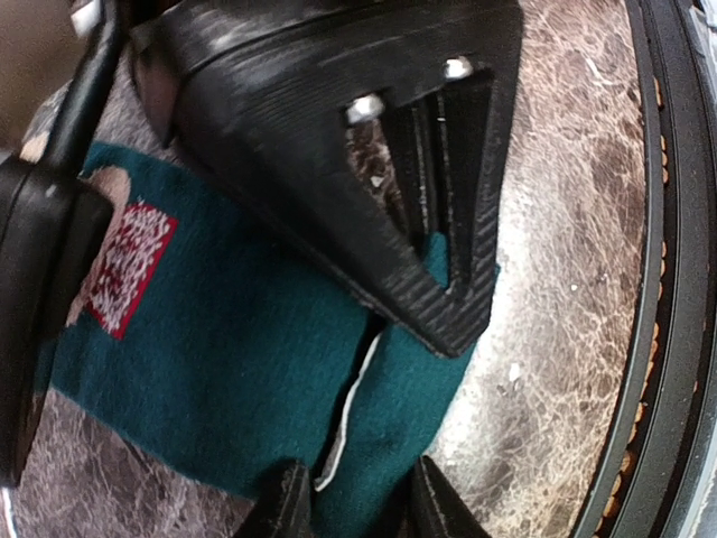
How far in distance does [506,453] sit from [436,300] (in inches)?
2.38

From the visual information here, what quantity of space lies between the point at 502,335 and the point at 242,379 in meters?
0.074

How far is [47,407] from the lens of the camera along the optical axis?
4.01 inches

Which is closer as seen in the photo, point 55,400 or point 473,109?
point 473,109

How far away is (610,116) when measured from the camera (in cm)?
12.2

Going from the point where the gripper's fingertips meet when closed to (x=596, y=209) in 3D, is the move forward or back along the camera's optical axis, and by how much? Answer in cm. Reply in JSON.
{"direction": "forward", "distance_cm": 2.4}

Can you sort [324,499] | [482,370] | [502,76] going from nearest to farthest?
[502,76] → [324,499] → [482,370]

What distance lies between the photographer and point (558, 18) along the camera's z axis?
0.133 meters

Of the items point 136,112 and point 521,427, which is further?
point 136,112

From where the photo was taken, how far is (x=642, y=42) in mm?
133

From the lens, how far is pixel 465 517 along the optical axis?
0.059 m

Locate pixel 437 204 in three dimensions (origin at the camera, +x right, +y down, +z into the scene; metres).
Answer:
(0.019, -0.014, 0.082)

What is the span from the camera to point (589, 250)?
0.111 meters

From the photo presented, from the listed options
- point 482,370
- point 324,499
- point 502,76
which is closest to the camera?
point 502,76

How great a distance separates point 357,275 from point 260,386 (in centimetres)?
4.5

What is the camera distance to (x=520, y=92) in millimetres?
124

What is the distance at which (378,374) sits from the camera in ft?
0.283

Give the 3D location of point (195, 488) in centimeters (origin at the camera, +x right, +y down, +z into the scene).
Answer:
(-4.7, 6.6, 9.8)

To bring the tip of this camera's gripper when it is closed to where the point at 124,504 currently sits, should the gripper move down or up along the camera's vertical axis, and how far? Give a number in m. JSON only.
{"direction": "down", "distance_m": 0.026}

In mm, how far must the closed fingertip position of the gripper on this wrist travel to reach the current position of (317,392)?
24

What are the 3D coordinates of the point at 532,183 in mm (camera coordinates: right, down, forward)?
(61, -29, 116)

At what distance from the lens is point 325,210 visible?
55mm

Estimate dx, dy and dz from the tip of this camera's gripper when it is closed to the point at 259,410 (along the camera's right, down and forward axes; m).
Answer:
(-0.025, -0.016, 0.001)

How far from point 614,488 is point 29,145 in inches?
10.67

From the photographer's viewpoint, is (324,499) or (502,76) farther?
(324,499)

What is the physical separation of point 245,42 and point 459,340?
75 millimetres

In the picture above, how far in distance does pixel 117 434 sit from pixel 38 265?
0.092 m
